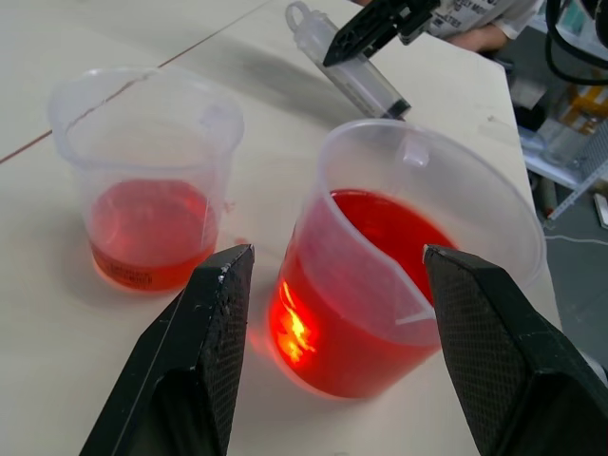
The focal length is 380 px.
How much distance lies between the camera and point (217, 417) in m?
0.065

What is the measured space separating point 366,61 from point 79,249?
0.920 feet

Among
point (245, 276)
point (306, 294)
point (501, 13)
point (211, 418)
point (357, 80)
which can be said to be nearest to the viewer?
point (211, 418)

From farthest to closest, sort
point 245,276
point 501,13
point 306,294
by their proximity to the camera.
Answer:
1. point 501,13
2. point 306,294
3. point 245,276

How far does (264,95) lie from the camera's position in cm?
34.8

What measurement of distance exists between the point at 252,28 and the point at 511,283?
0.465m

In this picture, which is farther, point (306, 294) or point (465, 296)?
point (306, 294)

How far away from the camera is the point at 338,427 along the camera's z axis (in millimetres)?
177

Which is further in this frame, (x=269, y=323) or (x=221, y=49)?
(x=221, y=49)

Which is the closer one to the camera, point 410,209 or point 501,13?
point 410,209

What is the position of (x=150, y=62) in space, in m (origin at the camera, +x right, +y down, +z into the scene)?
(-0.139, -0.153, 0.337)

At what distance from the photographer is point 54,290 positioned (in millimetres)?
182

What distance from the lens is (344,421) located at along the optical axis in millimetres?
180

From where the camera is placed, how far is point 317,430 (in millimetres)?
174

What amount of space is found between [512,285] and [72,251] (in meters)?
0.205

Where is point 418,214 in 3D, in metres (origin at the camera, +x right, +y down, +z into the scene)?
(0.058, -0.009, 0.190)

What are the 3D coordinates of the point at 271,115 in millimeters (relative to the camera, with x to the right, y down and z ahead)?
(-29, -102, 330)

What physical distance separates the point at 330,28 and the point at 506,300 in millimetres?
338

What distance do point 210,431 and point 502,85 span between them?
682 mm

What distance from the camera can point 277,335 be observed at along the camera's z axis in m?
0.185

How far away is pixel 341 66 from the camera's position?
1.123ft

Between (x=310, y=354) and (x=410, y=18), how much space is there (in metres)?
0.295

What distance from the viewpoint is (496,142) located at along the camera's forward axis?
17.39 inches
